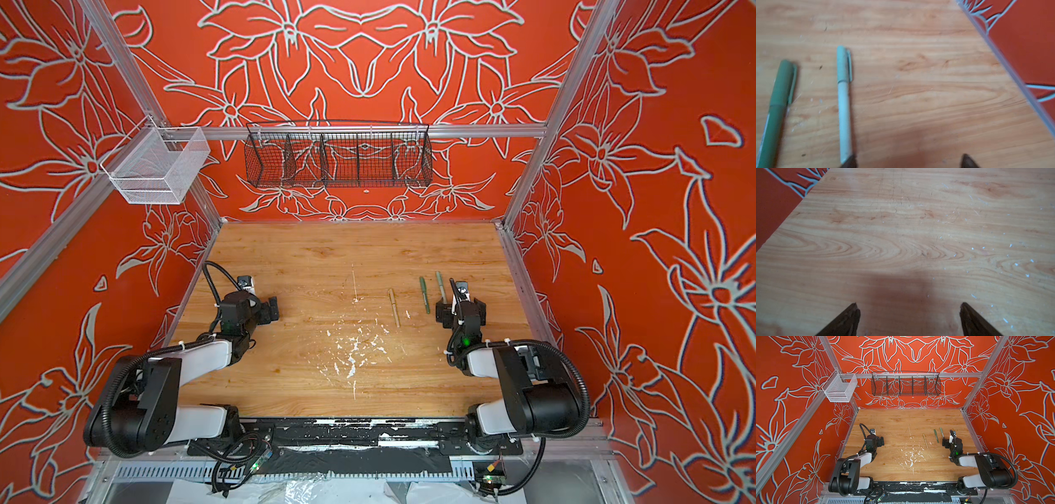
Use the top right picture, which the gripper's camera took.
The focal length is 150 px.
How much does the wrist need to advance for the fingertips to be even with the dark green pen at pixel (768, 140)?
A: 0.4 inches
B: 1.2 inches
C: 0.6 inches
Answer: B
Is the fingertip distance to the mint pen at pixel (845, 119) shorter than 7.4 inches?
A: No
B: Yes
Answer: B
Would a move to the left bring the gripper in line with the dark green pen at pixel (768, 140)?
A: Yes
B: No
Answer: A
